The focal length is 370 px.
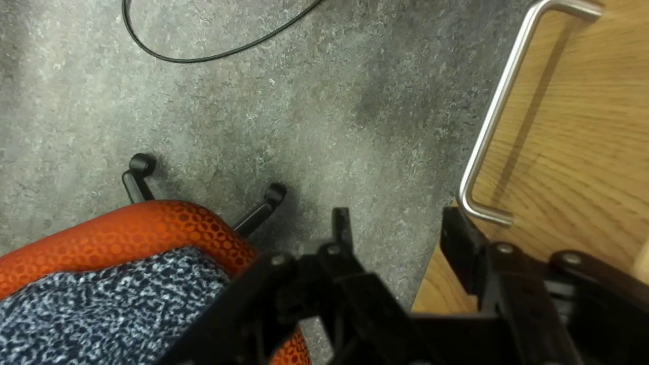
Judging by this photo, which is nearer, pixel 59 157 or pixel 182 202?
pixel 182 202

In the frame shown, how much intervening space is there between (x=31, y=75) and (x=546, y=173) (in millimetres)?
1168

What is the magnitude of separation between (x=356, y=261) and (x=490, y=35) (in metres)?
0.92

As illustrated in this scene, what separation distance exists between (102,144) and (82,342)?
2.207 feet

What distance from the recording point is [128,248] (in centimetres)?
45.8

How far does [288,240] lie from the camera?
101.6 cm

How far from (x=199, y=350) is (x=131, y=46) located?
3.323 feet

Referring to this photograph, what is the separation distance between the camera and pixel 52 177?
39.19 inches

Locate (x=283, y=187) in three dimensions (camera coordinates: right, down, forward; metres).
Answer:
(-0.109, 0.012, 0.955)

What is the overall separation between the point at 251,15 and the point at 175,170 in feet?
1.43

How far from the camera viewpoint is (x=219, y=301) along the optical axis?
3.93 inches

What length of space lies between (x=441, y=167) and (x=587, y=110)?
0.84 meters

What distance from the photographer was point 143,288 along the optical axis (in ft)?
1.45

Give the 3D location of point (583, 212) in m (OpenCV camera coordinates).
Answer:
(0.097, 0.011, 0.141)

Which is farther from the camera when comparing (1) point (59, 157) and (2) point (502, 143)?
(1) point (59, 157)

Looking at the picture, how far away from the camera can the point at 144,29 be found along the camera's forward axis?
902 millimetres

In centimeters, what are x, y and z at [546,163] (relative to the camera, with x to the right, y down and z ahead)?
(10.0, -0.9, 16.9)

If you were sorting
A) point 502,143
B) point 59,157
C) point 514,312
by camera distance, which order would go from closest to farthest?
point 514,312 < point 502,143 < point 59,157

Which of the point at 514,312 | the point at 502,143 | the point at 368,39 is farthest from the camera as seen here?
the point at 368,39

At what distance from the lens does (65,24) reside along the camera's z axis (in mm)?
905

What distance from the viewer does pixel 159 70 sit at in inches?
36.32

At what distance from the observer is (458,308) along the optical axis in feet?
0.69

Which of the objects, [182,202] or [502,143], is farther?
[182,202]
